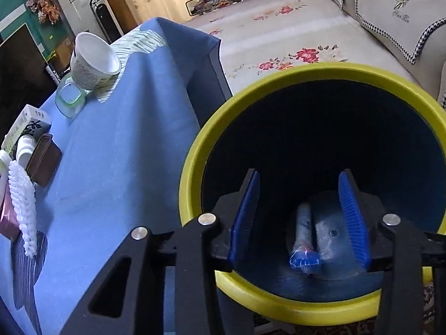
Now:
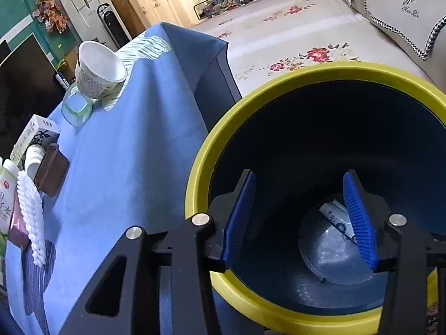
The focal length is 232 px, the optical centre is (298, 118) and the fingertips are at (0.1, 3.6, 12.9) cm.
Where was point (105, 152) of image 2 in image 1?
[100, 143]
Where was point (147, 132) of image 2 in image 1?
[142, 125]
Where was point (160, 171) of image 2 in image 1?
[154, 163]
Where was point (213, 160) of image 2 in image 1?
[206, 154]
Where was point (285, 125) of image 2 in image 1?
[275, 122]
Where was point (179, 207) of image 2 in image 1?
[173, 198]
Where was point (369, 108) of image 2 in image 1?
[357, 107]
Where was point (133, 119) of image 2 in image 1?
[128, 112]
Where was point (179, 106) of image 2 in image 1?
[172, 100]
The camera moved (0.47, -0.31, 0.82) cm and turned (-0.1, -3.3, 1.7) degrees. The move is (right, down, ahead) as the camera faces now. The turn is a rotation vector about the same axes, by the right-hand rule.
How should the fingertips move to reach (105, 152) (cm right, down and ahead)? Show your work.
Match in image 1: (100, 143)
Lens distortion: too large to triangulate
Estimated depth: about 16.7 cm
Right of the camera: about -19.0 cm
Down from the camera: about 3.3 cm
Offset = (right, down, depth) - fingertips = (-19.0, 3.3, 16.7) - (0.1, 3.6, 12.9) = (-19.1, -0.3, 3.8) cm
Is that point where the fingertips would close? no
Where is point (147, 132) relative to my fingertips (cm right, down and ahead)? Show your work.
Match in image 1: (142, 125)
Lens distortion: too large to triangulate
Estimated depth: about 18.5 cm
Right of the camera: about -14.3 cm
Down from the camera: about 1.3 cm
Offset = (right, down, depth) - fingertips = (-14.3, 1.3, 18.5) - (0.1, 3.6, 12.9) = (-14.4, -2.3, 5.6) cm
Is that point where the fingertips would close? no
